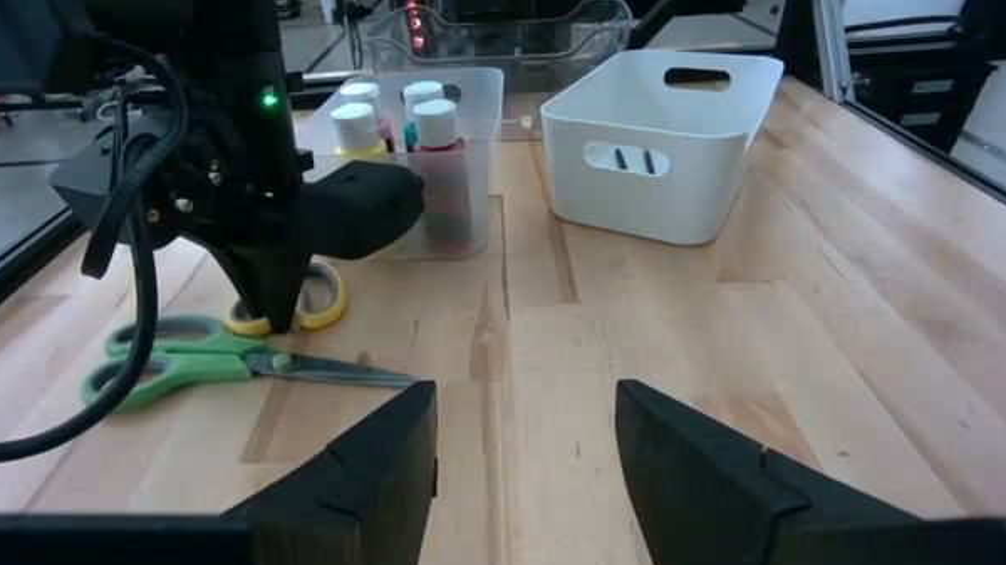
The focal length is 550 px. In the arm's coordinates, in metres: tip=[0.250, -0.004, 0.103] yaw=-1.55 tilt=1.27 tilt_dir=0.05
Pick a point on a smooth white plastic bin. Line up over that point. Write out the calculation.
Smooth white plastic bin: at (602, 200)
Going straight down, the gripper lands: below the picture
Gap right in the picture ~ 0.068 m
Gap up in the picture ~ 0.274 m
Picture right, in the arm's axes = (cos(yaw), sin(yaw)) = (cos(-1.55), sin(-1.55)) = (0.021, -1.000)
Picture up, in the arm's axes = (-sin(yaw), cos(yaw)) = (1.000, 0.021)
Move = gap right * picture right + gap up * picture up = 0.068 * (0.021, -1.000) + 0.274 * (1.000, 0.021) = (0.275, -0.062) m
Target = tip + move = (0.250, -0.004) + (0.275, -0.062) = (0.525, -0.066) m
Length of the move = sqrt(0.275**2 + (-0.062)**2) = 0.282 m
Lined up before the move (within 0.02 m)? 0.282 >= 0.02, so no
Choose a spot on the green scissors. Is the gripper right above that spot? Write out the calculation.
Green scissors: at (200, 356)
Going straight down, the gripper lands: below the picture
Gap right in the picture ~ -0.179 m
Gap up in the picture ~ 0.150 m
Picture right, in the arm's axes = (cos(yaw), sin(yaw)) = (cos(-1.55), sin(-1.55)) = (0.021, -1.000)
Picture up, in the arm's axes = (-sin(yaw), cos(yaw)) = (1.000, 0.021)
Move = gap right * picture right + gap up * picture up = -0.179 * (0.021, -1.000) + 0.150 * (1.000, 0.021) = (0.146, 0.182) m
Target = tip + move = (0.250, -0.004) + (0.146, 0.182) = (0.396, 0.178) m
Length of the move = sqrt(0.146**2 + 0.182**2) = 0.233 m
Lined up (within 0.02 m)? 0.233 >= 0.02, so no
